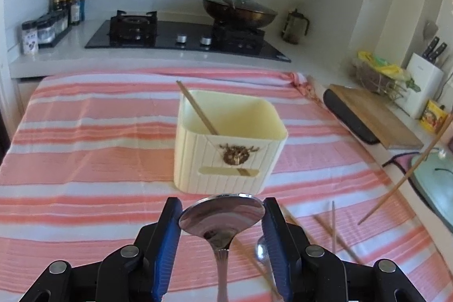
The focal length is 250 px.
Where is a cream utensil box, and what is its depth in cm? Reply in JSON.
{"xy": [250, 142], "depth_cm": 33.9}
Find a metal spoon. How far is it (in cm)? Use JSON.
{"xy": [216, 218], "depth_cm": 11.5}
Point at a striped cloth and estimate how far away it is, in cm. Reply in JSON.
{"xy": [87, 168], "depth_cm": 38.3}
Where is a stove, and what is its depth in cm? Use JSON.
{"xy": [125, 30], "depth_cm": 79.5}
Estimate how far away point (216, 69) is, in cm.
71.9
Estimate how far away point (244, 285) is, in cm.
28.9
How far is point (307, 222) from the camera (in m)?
0.39
